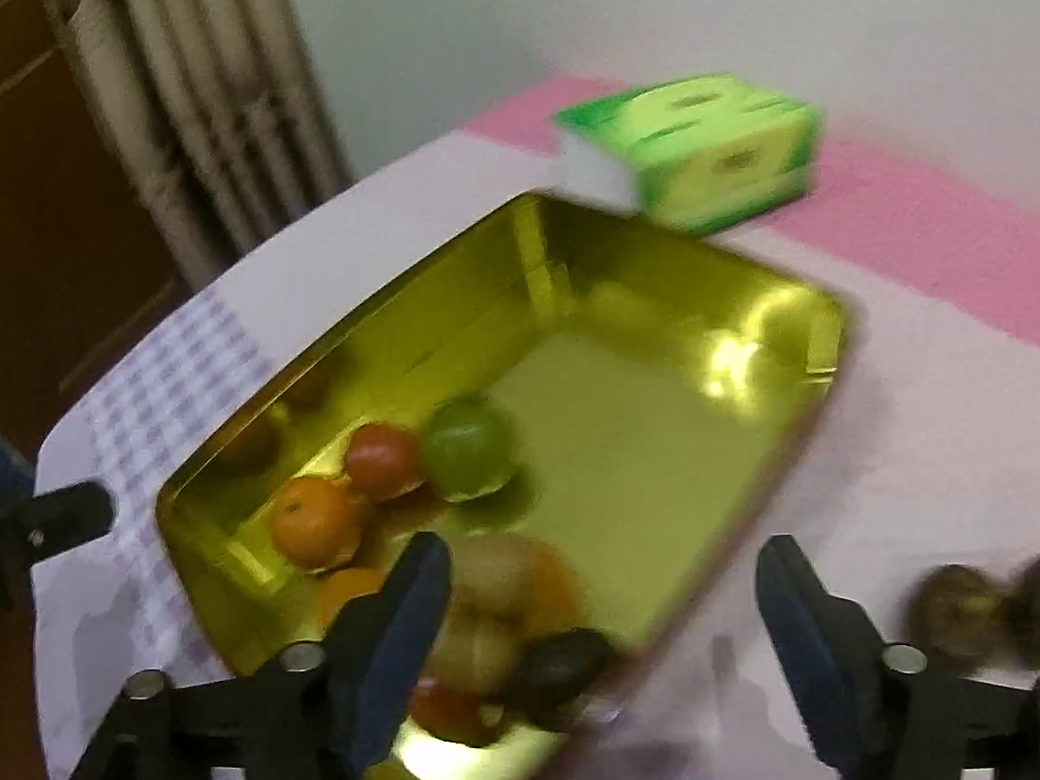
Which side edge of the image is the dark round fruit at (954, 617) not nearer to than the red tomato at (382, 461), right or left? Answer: left
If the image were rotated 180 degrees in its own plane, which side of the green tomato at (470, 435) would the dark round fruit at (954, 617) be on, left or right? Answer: left
